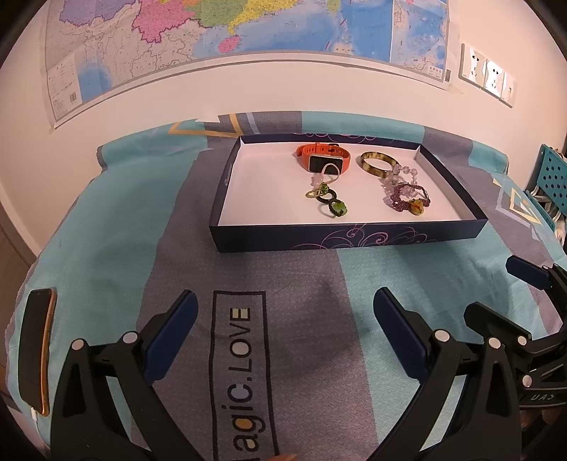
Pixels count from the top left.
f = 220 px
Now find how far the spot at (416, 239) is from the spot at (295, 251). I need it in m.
About 0.120 metres.
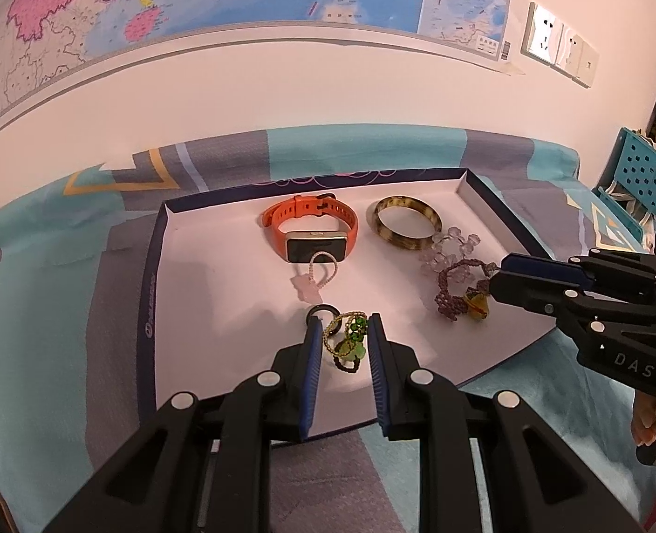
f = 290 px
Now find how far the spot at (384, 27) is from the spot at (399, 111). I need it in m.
About 0.103 metres.
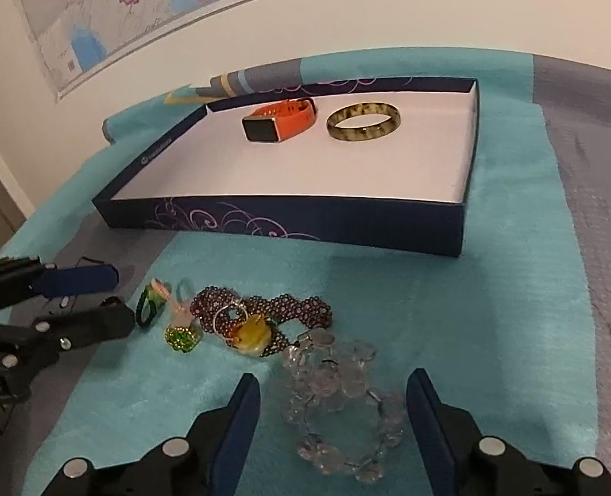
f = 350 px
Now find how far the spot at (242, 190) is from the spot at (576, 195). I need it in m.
About 0.228 metres.
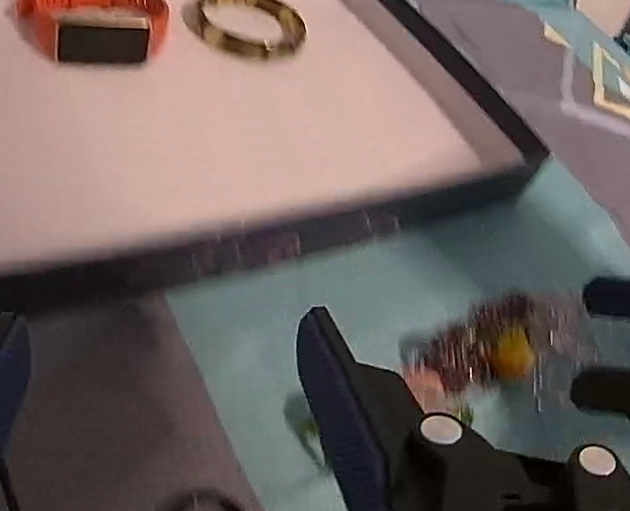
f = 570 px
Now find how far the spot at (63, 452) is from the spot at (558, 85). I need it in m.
About 0.398 metres.
